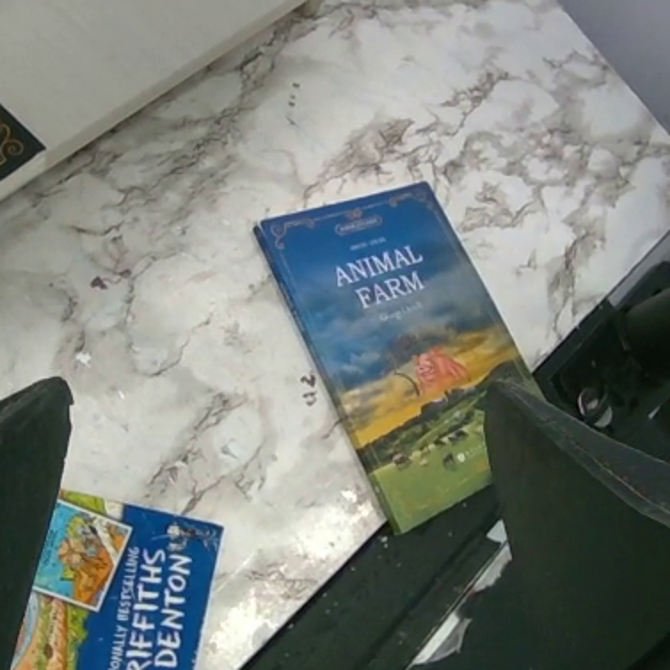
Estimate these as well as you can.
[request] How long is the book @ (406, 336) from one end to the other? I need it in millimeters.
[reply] 207
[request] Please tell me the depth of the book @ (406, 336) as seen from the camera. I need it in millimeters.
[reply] 456
